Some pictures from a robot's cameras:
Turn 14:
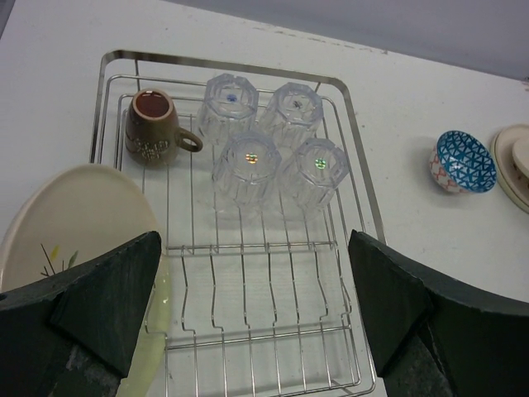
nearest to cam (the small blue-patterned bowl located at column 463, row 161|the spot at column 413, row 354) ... The spot at column 413, row 354
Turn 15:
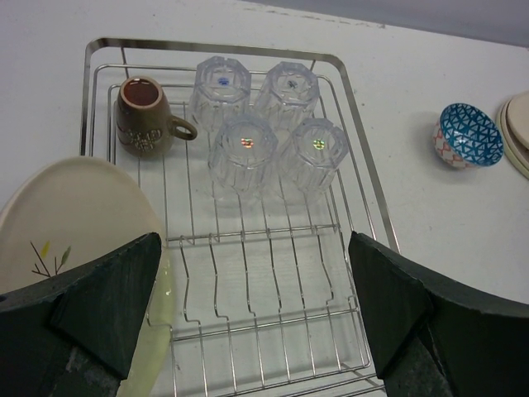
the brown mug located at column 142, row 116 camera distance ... 33.1 cm
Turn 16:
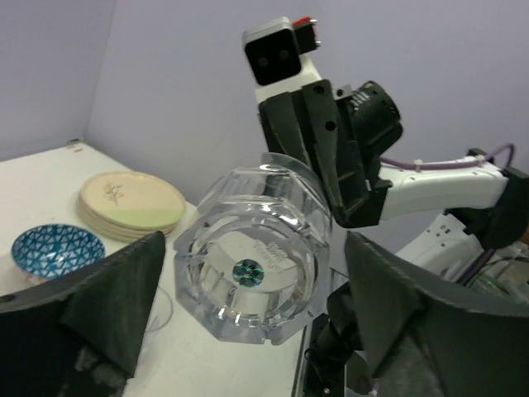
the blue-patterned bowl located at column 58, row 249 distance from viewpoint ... 50.4 cm
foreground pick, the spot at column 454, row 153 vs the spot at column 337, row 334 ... The spot at column 337, row 334
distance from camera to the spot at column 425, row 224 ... 78.4 cm
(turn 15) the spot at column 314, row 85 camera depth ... 39.4 cm
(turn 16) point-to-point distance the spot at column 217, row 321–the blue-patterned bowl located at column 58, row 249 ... 47.8 cm
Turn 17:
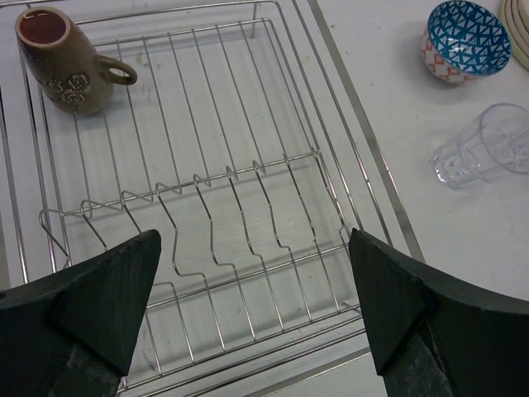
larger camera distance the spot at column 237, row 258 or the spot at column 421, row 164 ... The spot at column 421, row 164
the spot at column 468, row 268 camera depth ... 38.9 cm
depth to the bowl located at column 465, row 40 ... 45.4 cm
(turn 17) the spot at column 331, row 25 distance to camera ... 45.8 cm
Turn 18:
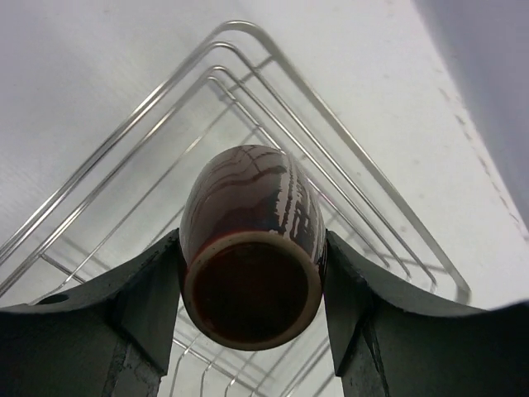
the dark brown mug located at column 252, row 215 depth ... 10.0 cm
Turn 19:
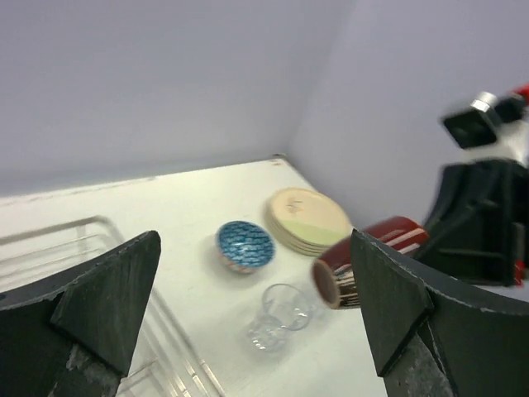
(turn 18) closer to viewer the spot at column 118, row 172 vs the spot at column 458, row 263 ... The spot at column 118, row 172
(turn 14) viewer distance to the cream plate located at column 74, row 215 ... 23.7 cm
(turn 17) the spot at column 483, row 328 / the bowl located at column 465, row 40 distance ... 52.7 cm
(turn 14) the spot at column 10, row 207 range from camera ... 36.9 cm
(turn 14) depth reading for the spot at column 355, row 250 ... 13.7 cm
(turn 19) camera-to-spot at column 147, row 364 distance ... 45.6 cm
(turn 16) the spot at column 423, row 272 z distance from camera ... 9.6 cm
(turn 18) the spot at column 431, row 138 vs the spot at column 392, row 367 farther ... The spot at column 431, row 138
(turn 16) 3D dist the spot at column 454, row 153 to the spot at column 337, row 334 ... 46.7 cm
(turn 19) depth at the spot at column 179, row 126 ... 72.0 cm
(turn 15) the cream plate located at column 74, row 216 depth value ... 23.7 cm
